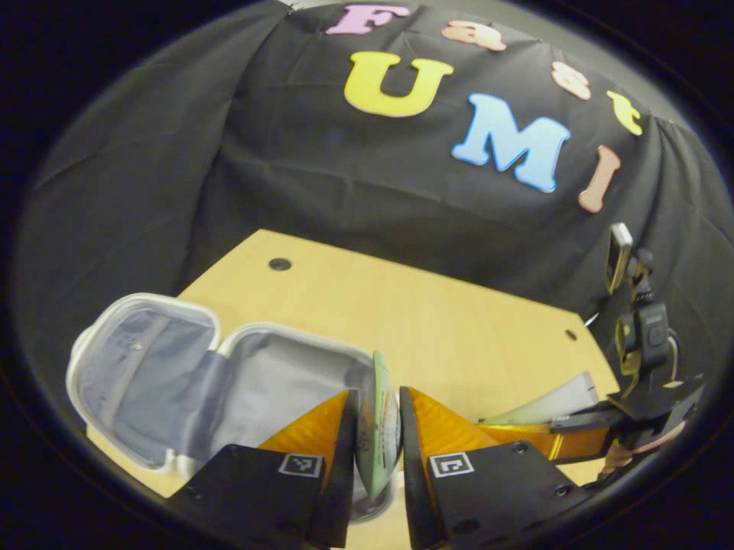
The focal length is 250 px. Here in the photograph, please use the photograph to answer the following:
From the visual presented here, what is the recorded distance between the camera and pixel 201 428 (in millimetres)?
189

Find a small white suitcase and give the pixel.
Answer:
(143,379)

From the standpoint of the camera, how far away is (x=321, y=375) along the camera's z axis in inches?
13.23

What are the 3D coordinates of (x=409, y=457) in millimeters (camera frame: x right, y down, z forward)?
(13, 69, 59)

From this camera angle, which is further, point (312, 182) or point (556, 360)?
point (312, 182)

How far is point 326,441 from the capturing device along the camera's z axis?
2.77 inches

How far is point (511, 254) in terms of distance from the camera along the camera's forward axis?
2.571ft

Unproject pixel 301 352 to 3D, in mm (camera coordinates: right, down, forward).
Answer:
(-97, 129, 335)

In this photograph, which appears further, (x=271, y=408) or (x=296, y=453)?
(x=271, y=408)

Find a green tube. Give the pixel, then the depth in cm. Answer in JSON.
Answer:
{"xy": [379, 431], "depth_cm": 7.7}

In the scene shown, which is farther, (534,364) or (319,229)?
(319,229)

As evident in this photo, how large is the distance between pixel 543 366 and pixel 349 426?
2.014ft

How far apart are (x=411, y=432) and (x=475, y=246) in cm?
84.1

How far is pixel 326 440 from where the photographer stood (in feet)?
0.233

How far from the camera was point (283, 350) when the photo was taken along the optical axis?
33.9cm

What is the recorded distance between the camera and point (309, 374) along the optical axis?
335 mm

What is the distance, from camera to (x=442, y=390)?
0.380 meters

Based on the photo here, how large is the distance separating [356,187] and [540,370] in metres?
0.846
